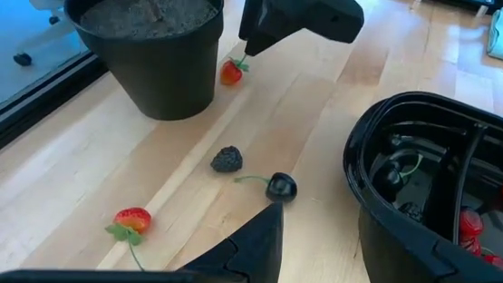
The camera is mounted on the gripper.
Q: Before grasping the strawberry at x=132, y=220, should you move the gripper right?
A: No
Q: How far are the gripper fingertips from the dark cherry at x=282, y=187?
A: The dark cherry at x=282, y=187 sits 12.8 cm from the gripper's fingertips.
Q: If I want the jaws centered on the black plant pot at x=155, y=58 vertically in the wrist view, how far up or down do I go?
A: To line the gripper up with the black plant pot at x=155, y=58 in its own frame, it must move 5.7 cm up.
Q: in gripper-cam coordinates, is the strawberry at x=132, y=220 an up move or a down move?
A: In the wrist camera frame, the gripper points at the strawberry at x=132, y=220 by going down.
Q: How far away is the blackberry at x=227, y=161 from the hand's fingertips?
A: Straight-line range from the fingertips to the blackberry at x=227, y=161: 15.7 cm.
